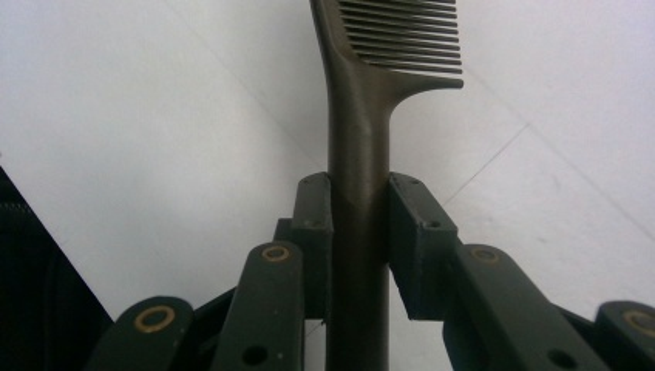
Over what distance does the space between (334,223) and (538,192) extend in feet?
0.408

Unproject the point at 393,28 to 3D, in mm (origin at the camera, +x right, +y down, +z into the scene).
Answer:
(18, -42, 89)

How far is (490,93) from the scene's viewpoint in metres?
0.172

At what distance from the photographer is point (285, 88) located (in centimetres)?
16.8

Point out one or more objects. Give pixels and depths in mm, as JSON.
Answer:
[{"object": "comb", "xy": [360, 155], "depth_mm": 84}]

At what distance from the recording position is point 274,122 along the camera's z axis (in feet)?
0.537

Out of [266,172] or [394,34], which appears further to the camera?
[266,172]

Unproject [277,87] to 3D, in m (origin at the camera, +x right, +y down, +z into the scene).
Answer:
(-0.025, -0.049, 0.168)

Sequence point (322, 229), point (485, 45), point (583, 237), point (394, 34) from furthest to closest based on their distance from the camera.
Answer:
point (485, 45) > point (583, 237) > point (394, 34) > point (322, 229)

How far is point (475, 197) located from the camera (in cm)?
15.8

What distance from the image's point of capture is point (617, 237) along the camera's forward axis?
0.510 ft

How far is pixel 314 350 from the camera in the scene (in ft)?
0.450

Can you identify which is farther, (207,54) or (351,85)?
(207,54)

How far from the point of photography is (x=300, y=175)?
15.8cm

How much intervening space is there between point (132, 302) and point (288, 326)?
124 millimetres

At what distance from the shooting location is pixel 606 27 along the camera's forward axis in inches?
7.25

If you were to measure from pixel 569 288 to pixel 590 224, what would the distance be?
0.032 metres
